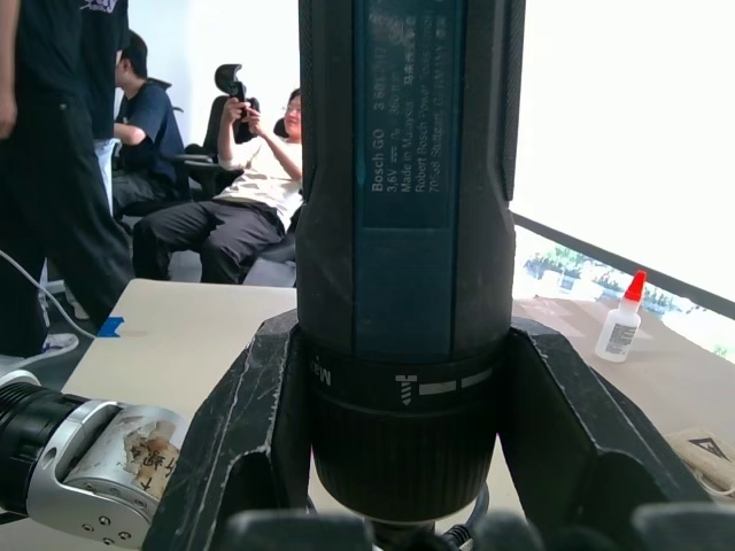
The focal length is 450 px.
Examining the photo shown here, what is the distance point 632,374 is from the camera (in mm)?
561

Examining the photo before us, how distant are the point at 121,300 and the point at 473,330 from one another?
56.2cm

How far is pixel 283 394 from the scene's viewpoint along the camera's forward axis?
63 mm

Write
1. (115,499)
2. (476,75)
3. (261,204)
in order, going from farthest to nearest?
(261,204), (115,499), (476,75)

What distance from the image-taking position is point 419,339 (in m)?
0.069

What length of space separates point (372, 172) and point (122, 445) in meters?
0.217

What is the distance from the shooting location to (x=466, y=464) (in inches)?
3.13

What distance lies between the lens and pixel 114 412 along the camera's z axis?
24.0 cm

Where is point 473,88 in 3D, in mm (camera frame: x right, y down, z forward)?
(15, -26, 62)

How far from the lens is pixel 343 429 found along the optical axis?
0.252 feet

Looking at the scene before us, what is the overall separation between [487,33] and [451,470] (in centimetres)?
7.0

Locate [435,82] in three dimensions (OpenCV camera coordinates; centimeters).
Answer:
(1.0, -2.7, 6.2)

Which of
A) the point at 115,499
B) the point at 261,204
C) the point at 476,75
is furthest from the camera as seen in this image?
the point at 261,204

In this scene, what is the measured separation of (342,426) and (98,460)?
192mm

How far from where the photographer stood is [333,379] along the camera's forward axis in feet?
0.244

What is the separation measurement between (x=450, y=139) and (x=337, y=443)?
0.179 feet

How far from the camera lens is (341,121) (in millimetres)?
65

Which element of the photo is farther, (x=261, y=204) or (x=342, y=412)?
(x=261, y=204)

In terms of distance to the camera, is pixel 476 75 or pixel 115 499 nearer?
pixel 476 75

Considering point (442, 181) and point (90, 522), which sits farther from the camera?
point (90, 522)

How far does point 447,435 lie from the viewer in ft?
0.245

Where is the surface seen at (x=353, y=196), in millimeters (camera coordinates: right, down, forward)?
(-2, -11, 66)

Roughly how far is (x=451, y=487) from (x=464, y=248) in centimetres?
4.4
